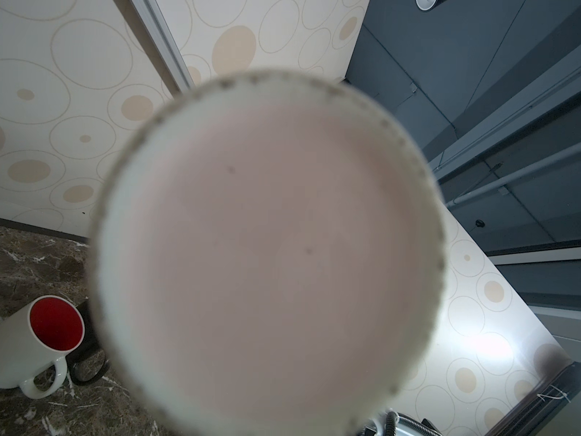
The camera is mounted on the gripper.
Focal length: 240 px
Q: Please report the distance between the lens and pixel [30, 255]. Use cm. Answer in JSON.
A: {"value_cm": 44.6}
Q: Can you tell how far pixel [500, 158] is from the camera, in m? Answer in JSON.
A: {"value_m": 2.586}
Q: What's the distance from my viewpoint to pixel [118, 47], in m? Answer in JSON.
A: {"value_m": 0.371}
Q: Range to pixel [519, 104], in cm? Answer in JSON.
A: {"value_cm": 188.9}
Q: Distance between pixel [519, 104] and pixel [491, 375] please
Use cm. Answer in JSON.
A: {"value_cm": 202.8}
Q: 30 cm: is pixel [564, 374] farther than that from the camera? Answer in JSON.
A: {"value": true}
